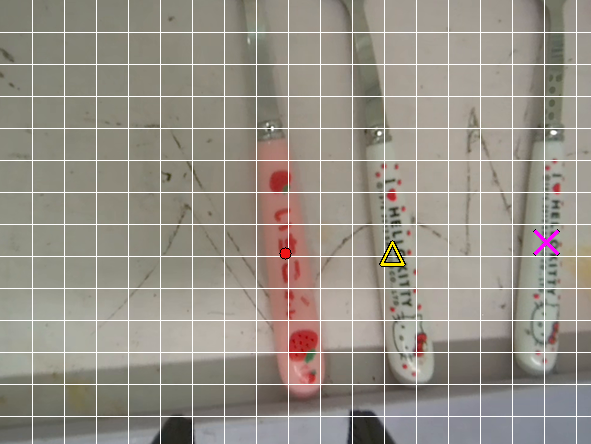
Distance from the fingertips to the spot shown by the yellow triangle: 0.07 m.
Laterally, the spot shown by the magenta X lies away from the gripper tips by 0.10 m to the right.
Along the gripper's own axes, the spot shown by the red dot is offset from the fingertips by 0.00 m to the right, 0.02 m up and 0.05 m forward.
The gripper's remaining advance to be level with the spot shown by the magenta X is 0.06 m.
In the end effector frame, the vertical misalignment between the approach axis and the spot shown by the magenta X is 0.01 m up.
